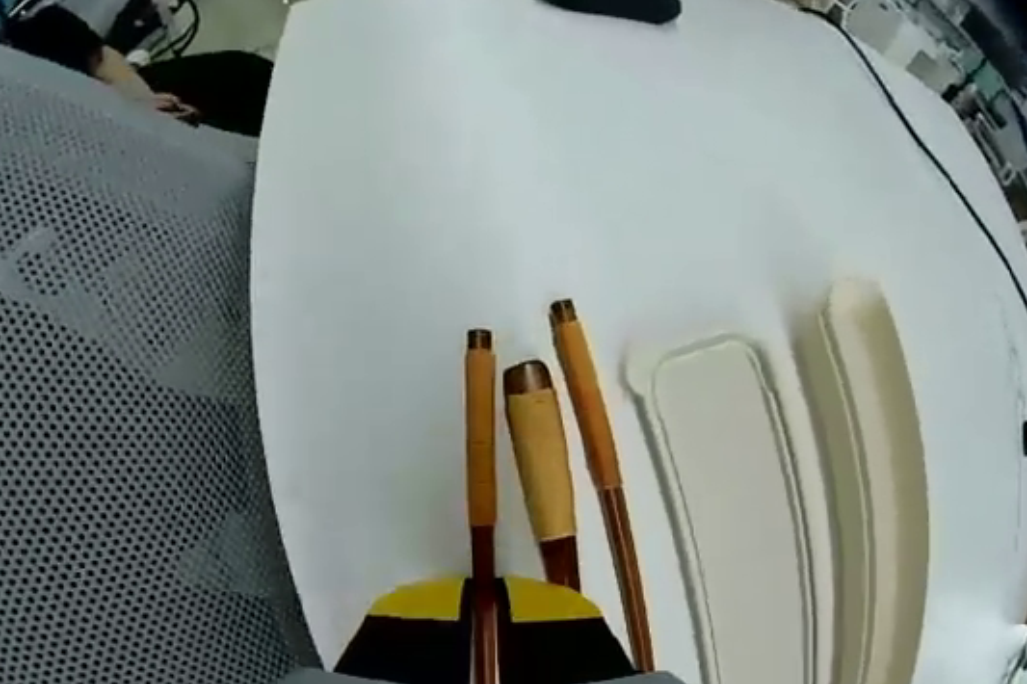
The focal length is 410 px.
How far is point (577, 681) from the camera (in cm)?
6.3
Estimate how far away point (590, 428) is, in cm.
12.2
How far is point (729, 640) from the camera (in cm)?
10.8
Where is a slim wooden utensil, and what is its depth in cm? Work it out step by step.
Position in the image: (536, 426)
Endpoints: (521, 481), (570, 471)
Span in the image = √((570 − 521)² + (481 − 471)²) = 50 px
Physical span ≈ 1.5 cm
Depth = focal length × physical span / span in the image = 410 × 1.5 / 50 = 12.3 cm
